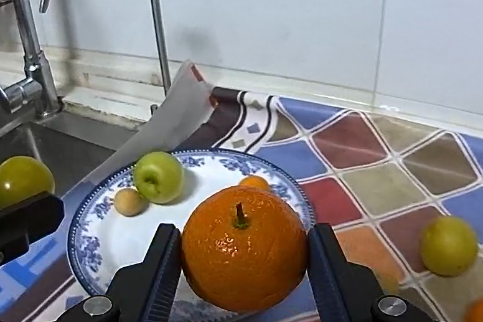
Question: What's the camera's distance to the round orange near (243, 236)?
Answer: 4.1 in

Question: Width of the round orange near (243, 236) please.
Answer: 1.5 in

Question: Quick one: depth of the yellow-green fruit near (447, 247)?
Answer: 10.1 in

